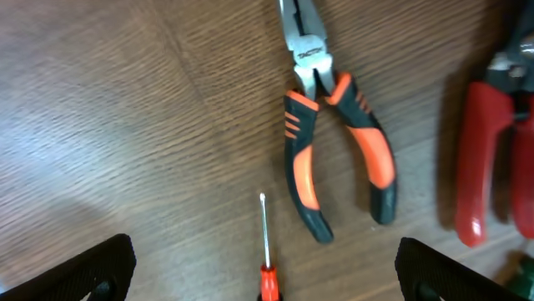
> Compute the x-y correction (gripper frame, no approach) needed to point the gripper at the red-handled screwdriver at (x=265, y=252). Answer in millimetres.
1 mm right; 61 mm down
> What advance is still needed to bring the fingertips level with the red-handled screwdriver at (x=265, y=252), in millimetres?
~59 mm
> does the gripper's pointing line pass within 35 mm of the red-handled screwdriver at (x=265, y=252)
no
